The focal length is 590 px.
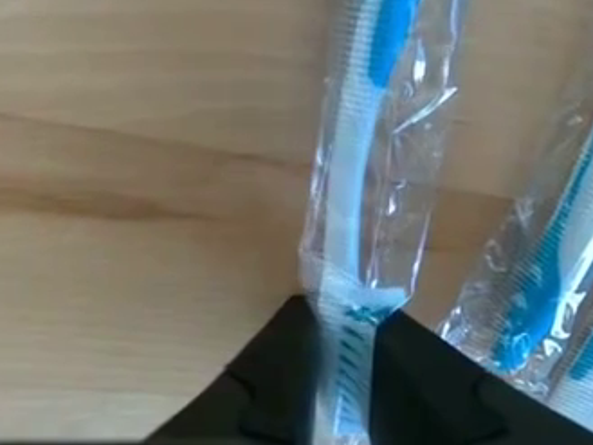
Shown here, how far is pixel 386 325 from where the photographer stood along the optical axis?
9.3 centimetres

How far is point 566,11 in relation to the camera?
0.099 m

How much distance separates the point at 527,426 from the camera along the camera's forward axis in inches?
2.48

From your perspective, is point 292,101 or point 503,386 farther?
point 292,101

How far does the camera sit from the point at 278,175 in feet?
0.330

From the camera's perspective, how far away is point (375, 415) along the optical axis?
0.302 feet

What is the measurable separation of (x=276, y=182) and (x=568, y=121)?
0.175ft

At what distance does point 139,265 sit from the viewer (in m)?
0.100

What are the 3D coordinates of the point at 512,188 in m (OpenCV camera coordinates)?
(0.039, -0.006, 0.107)

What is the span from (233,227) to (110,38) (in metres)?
0.036

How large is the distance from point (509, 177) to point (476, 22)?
28 mm

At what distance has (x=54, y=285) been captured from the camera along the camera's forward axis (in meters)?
0.098

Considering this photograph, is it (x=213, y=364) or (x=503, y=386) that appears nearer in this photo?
(x=503, y=386)

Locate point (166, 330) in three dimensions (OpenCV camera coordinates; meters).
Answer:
(-0.024, 0.020, 0.105)

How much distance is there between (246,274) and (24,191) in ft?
0.129

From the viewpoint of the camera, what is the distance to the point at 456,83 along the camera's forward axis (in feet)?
0.327

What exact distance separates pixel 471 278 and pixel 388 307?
2.0 centimetres

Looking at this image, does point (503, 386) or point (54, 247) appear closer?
point (503, 386)

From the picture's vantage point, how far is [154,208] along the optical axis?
98 millimetres

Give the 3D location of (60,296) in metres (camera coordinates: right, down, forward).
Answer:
(-0.040, 0.013, 0.099)

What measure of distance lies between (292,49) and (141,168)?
31mm
